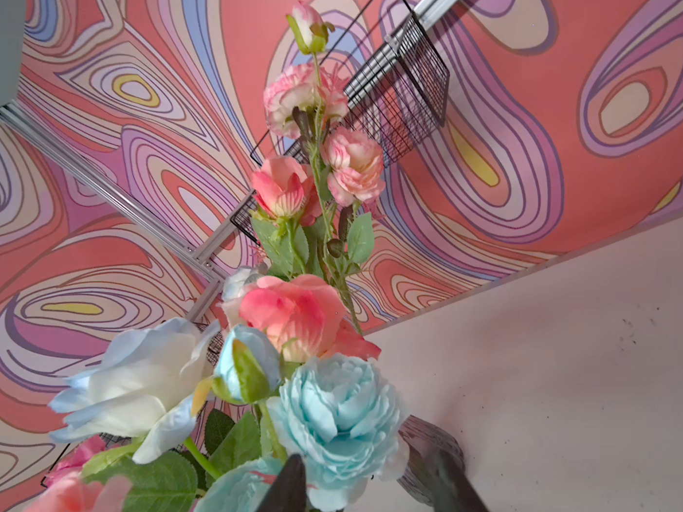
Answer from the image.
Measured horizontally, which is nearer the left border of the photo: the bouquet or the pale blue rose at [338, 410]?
the bouquet

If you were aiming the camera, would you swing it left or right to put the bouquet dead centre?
left

